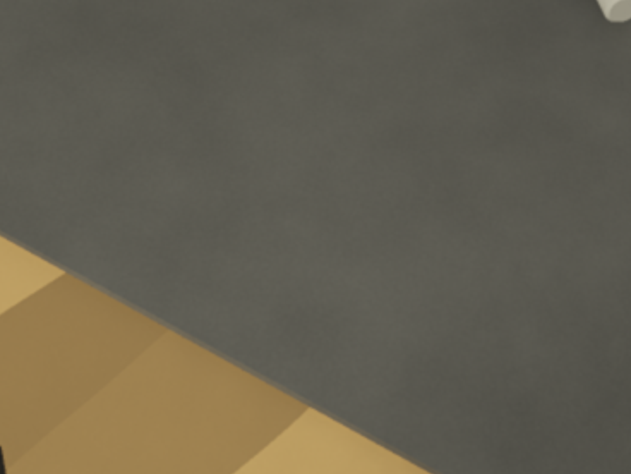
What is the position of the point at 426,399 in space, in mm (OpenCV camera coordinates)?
(22, 31, 182)

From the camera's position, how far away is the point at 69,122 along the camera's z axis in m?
0.22

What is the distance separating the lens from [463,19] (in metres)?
0.25

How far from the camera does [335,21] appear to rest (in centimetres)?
24.5

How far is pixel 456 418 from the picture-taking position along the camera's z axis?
0.590ft

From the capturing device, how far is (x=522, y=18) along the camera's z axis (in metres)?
0.25

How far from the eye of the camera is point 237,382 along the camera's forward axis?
0.612ft

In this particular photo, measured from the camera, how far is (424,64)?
23.7 centimetres

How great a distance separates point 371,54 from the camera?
0.783ft

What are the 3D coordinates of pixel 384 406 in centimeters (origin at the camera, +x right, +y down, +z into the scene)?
(1.4, 3.2, 18.1)

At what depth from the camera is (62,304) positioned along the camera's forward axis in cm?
19.6

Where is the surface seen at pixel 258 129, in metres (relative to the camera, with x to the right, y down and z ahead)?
(-0.013, -0.025, 0.222)
